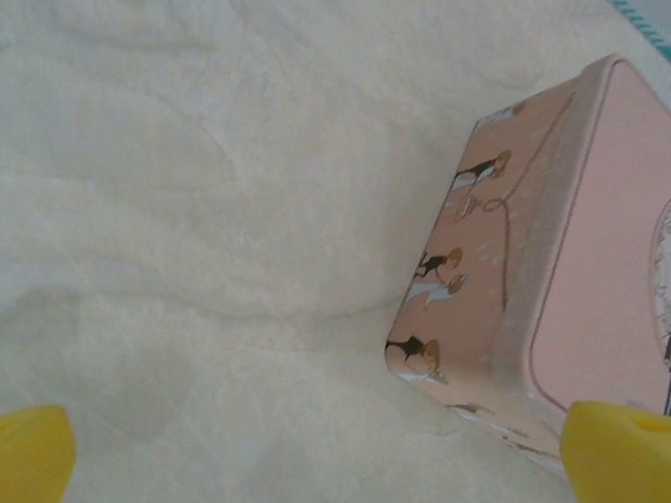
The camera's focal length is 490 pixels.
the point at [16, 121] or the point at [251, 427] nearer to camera the point at [16, 121]
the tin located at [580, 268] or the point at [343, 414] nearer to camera the tin located at [580, 268]
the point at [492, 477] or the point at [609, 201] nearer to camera the point at [609, 201]
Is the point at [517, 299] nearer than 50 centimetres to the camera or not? yes
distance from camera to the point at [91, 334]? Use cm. 18.0 centimetres
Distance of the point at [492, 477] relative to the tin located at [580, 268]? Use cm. 14.4 centimetres
